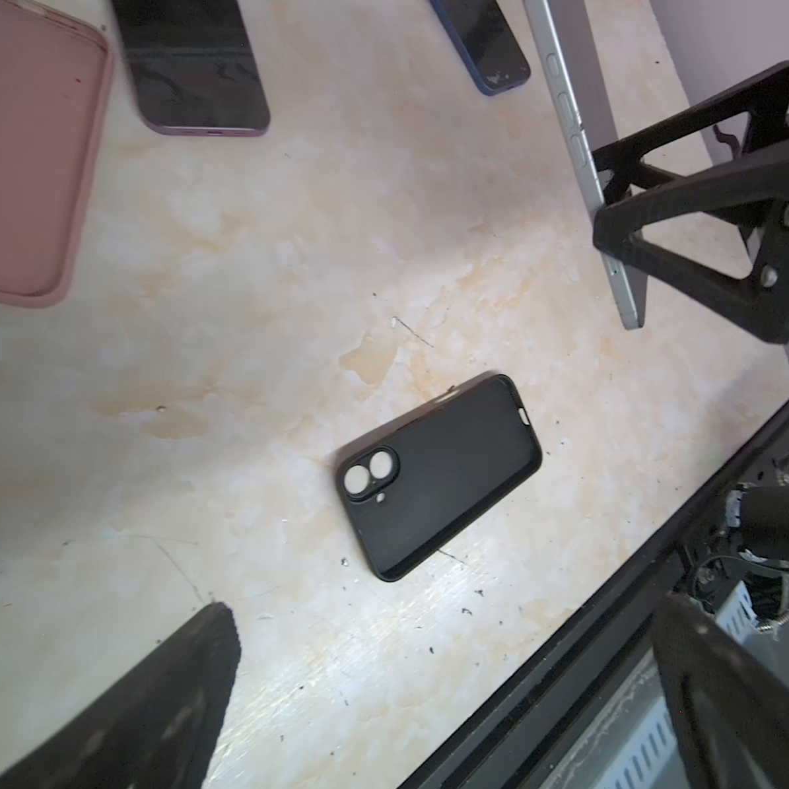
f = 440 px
Prompt: Which side of the gripper, from the camera's view, would a correct description put the phone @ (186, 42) on, left or right?
Response: left

Prompt: Should someone who says the phone appears left of the gripper in the wrist camera view be corrected?
Response: no

